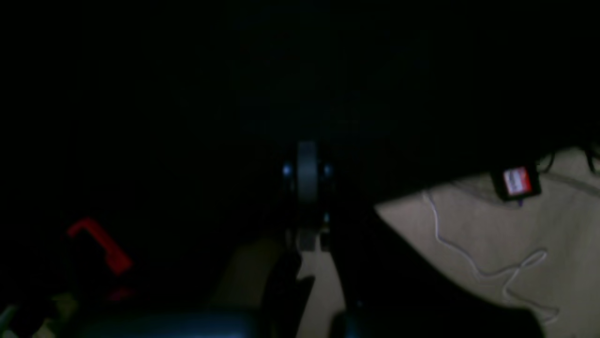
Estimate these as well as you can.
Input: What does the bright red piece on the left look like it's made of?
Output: probably plastic
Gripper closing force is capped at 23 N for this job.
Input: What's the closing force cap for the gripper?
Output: 23 N
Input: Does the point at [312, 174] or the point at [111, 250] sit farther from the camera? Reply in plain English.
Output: It would be the point at [111, 250].
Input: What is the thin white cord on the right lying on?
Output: a beige surface
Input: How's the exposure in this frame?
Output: very dark, underexposed
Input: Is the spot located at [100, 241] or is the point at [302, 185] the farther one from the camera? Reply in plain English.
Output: It's the spot located at [100, 241].
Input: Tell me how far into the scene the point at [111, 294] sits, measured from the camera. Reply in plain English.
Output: Its depth is about 7.9 inches.
